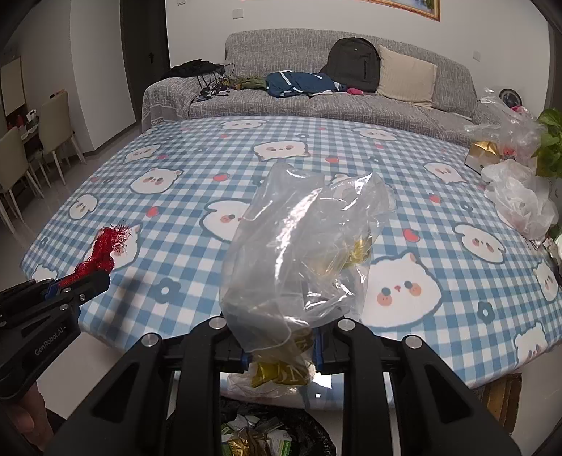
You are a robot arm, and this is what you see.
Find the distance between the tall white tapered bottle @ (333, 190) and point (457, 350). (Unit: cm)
No tall white tapered bottle in view

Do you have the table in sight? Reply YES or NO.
YES

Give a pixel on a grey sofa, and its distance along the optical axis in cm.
(315, 100), 95.0 cm

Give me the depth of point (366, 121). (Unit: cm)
86.6

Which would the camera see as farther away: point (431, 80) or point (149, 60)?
point (149, 60)

